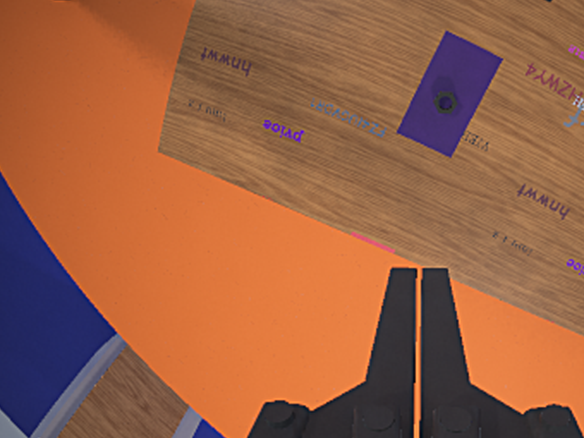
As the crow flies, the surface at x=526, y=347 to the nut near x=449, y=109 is 30.3 centimeters.
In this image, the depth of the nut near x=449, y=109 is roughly 34.7 centimeters.
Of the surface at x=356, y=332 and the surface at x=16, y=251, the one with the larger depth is the surface at x=16, y=251.
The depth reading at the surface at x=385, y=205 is 41.4 centimeters.
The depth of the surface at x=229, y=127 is 43.7 centimeters.
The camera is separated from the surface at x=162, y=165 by 48.4 centimeters.
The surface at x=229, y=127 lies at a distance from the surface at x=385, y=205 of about 18.4 centimeters.
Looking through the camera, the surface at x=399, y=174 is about 39.7 centimeters away.
